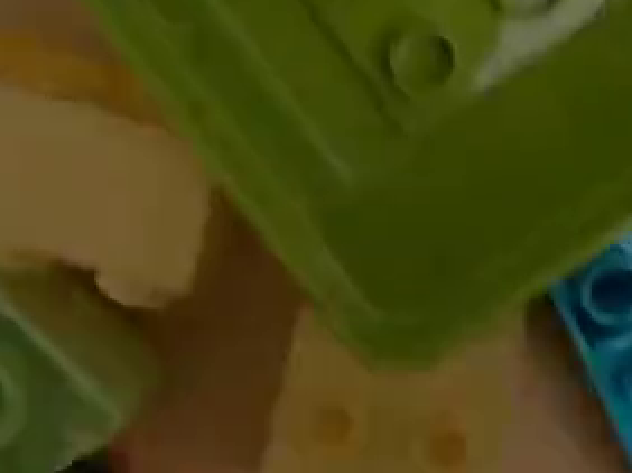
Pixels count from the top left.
Prompt: How far into the scene is the pale yellow studded block seen at (393, 451), counting from the camera, in cm? Digits only.
Response: 13.0

Prompt: How far into the scene is the surface at (588, 442), counting from the camera, in cm? Digits only.
Response: 14.5

Prompt: Please compute the straight-line distance between the pale yellow studded block seen at (393, 451) and the surface at (588, 442). (Unit: cm) Digits only.
Response: 3.8

Prompt: please estimate depth for the surface at (234, 149)
(Unit: cm) Digits only.
Response: 9.6

Prompt: Distance of the surface at (467, 225) from camera < 4.4cm?
Response: no

Prompt: Guess how far the surface at (599, 54) is from the lens. (Unit: cm) Digits only.
Response: 10.3

Prompt: In this photo, does the surface at (202, 106) lie less than 5cm from the point the shot was taken from?
Response: no

